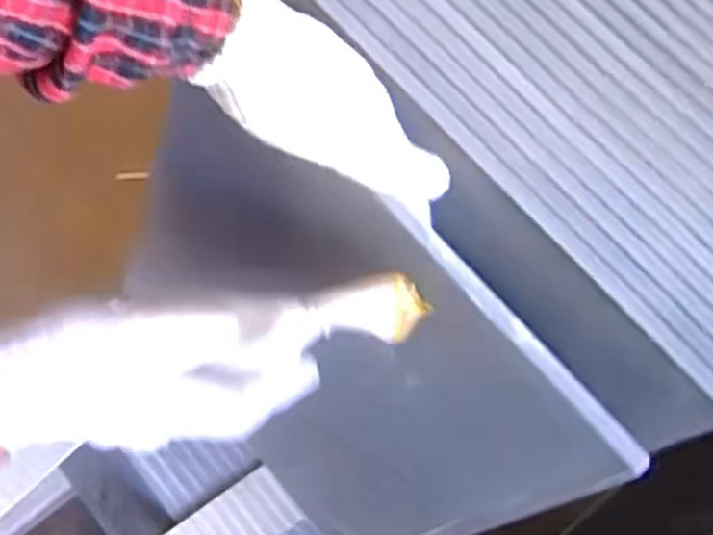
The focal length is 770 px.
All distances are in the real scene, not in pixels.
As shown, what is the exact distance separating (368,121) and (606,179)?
0.387 feet

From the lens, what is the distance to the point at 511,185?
0.393 m

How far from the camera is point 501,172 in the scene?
1.297 feet

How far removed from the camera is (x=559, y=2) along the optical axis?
44.3 cm

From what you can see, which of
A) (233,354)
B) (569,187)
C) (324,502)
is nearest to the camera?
(233,354)

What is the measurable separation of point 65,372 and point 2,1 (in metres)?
0.155

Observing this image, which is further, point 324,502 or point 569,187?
point 324,502

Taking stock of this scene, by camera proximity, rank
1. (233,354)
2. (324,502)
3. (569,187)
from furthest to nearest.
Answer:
1. (324,502)
2. (569,187)
3. (233,354)

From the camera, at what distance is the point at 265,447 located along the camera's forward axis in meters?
0.614

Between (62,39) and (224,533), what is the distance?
1.404 feet

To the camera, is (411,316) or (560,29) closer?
(411,316)

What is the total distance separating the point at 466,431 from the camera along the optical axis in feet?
1.379

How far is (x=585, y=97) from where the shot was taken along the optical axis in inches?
16.71

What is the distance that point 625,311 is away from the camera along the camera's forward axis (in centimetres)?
38.4

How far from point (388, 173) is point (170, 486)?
0.360 metres

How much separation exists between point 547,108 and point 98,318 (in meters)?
0.242

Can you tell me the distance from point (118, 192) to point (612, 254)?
98.6cm

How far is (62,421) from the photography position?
32.6 cm

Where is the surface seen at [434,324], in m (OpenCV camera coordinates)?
(0.035, 0.029, 0.395)

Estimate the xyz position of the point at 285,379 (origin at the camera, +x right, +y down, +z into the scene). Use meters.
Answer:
(-0.036, 0.055, 0.377)

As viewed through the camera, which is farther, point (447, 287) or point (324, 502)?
point (324, 502)

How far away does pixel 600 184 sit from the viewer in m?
0.406

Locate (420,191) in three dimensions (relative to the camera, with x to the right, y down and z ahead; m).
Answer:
(0.025, -0.033, 0.369)
